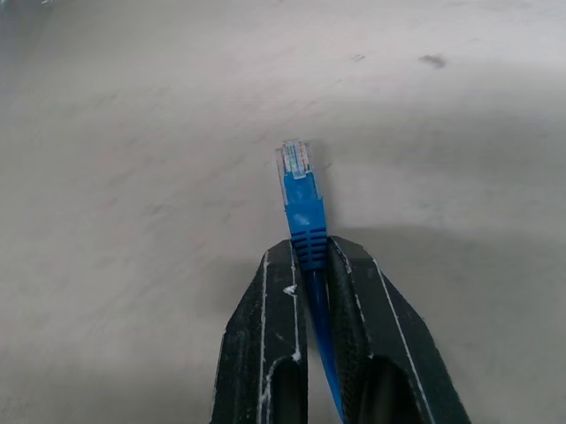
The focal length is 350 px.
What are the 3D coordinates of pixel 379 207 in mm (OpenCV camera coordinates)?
(32, -2, 110)

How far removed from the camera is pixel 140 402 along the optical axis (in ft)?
0.292

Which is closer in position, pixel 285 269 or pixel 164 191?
pixel 285 269

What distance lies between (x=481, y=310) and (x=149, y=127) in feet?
0.397

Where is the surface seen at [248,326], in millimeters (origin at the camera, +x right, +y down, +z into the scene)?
(-5, 21, 65)

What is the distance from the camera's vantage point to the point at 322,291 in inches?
3.75

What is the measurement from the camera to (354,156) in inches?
4.62

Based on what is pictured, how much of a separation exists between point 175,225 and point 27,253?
1.83 inches

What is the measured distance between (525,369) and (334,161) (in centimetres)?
7.8

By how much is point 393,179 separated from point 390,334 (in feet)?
0.205

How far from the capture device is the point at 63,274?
0.105m

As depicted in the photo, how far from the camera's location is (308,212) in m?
0.100

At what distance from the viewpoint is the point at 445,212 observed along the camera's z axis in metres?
0.108

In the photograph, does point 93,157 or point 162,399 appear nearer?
point 162,399

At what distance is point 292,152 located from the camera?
0.370ft

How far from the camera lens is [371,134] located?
4.72 inches

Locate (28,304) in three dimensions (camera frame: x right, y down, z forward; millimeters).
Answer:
(-73, 27, 101)

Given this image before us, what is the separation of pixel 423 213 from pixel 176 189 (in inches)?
3.12

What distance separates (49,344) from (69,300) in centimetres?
1.2

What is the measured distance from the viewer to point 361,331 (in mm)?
64
